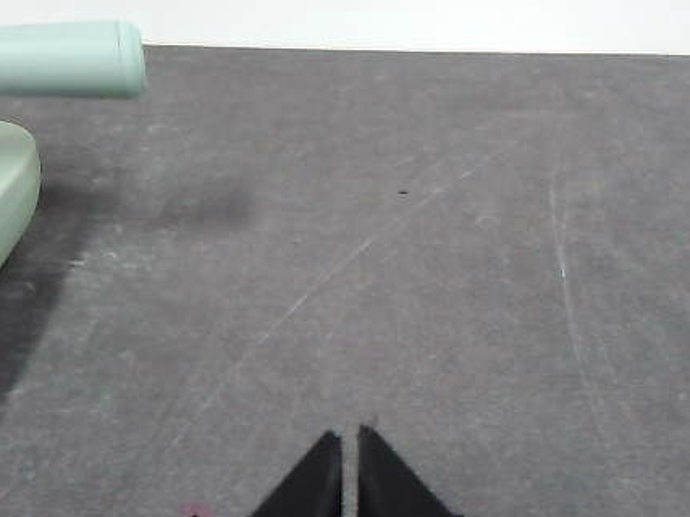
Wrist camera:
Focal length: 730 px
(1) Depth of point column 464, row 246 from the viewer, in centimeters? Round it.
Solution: 40 centimeters
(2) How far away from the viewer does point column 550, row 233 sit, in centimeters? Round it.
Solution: 42 centimeters
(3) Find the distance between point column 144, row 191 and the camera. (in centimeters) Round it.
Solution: 44 centimeters
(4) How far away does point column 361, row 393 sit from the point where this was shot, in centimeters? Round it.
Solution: 30 centimeters
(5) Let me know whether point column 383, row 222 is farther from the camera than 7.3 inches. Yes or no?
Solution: yes
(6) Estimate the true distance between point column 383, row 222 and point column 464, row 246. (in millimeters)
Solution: 50 millimeters
